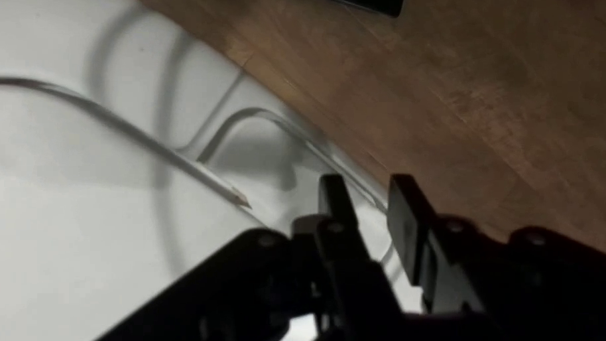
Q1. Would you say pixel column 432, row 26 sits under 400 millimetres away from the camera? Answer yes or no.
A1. No.

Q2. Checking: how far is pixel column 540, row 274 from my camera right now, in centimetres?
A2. 11.6 centimetres.

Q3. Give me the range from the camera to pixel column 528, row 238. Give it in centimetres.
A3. 12.3 centimetres.

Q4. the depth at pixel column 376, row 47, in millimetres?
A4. 738 millimetres.

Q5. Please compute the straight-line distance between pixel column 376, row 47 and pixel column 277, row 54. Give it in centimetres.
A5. 15.2 centimetres.

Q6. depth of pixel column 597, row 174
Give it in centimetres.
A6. 86.7 centimetres.

